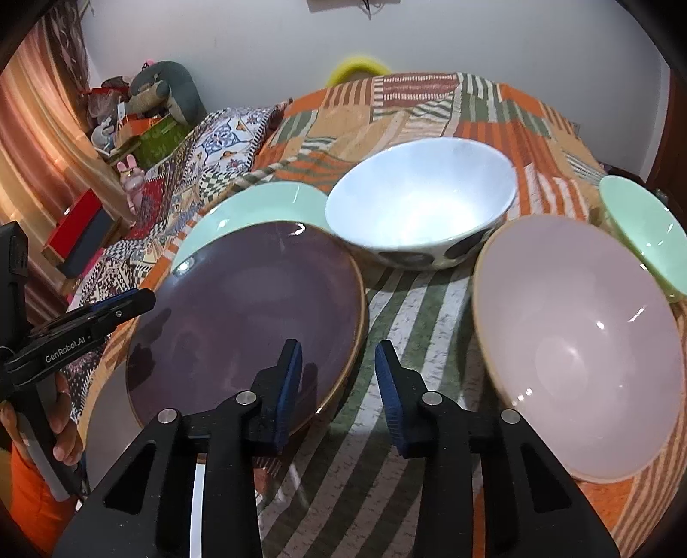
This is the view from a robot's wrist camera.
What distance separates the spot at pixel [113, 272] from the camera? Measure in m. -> 0.49 meters.
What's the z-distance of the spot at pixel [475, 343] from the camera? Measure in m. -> 0.13 meters.
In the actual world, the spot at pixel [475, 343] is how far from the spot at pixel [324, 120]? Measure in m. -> 0.52 meters.
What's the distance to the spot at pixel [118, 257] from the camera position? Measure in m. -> 0.53 meters.
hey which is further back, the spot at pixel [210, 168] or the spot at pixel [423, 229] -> The spot at pixel [210, 168].
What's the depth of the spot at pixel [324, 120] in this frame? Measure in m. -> 0.48 meters.
